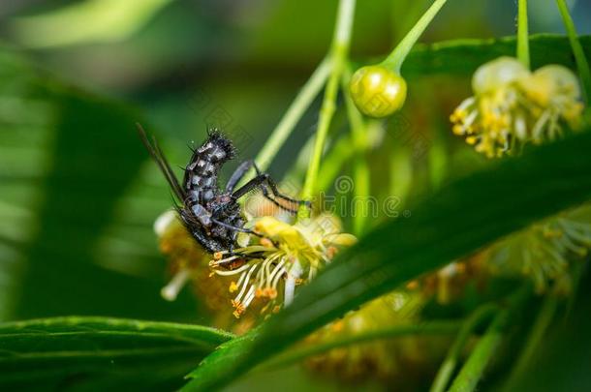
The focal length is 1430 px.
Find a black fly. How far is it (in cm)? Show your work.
Position in the image: (209, 197)
Endpoints: (138, 124), (256, 234)
Size in pixels = sqrt((256 - 138)**2 + (234 - 124)**2) = 161 px
True size ~ 1.3 cm
Distance = focal length * true size / size in pixels = 1430 * 1.3 / 161 = 11.5 cm
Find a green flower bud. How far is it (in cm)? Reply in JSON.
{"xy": [377, 91], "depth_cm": 10.3}
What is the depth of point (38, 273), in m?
0.141
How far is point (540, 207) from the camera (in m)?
0.083
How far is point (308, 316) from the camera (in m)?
0.084
